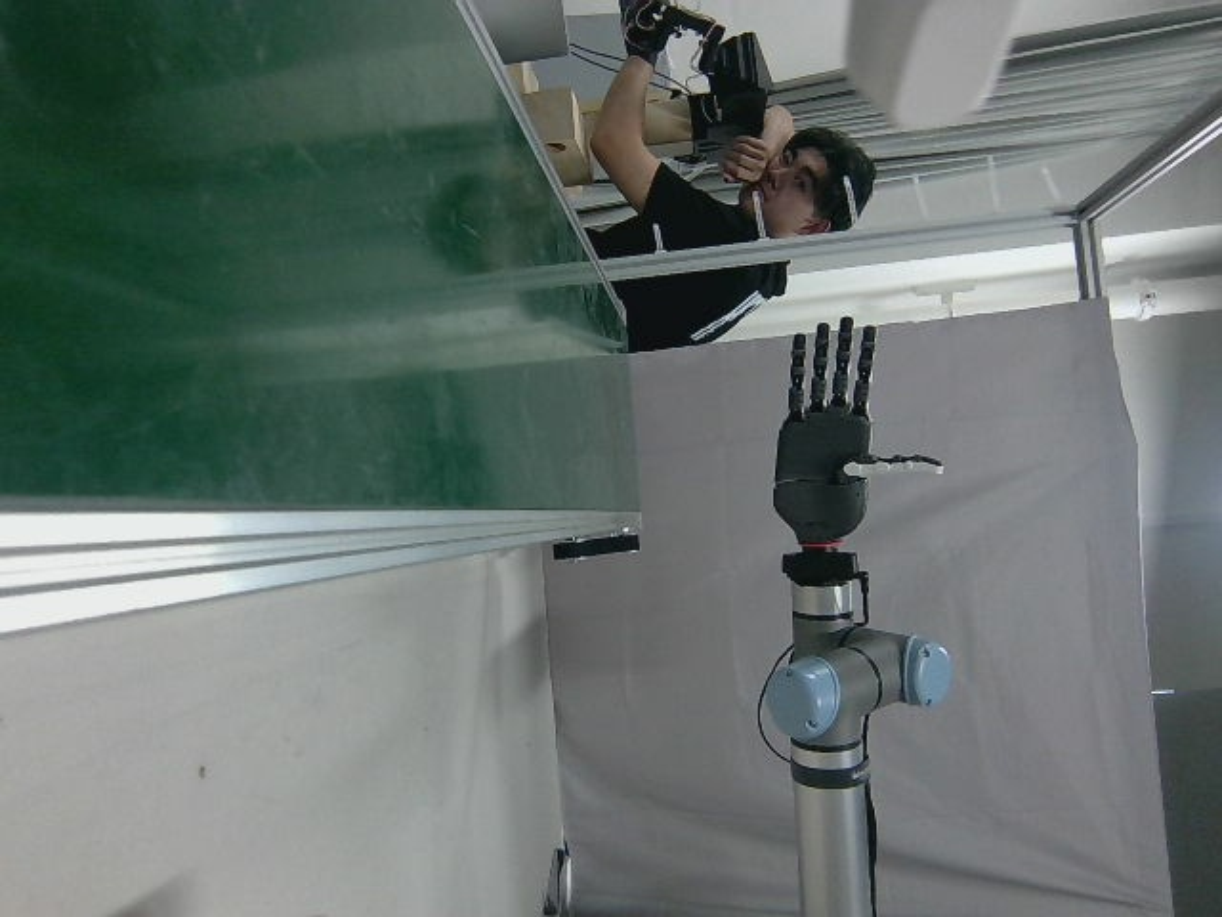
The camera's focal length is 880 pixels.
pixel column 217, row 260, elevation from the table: 0 cm
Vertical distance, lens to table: 11 cm
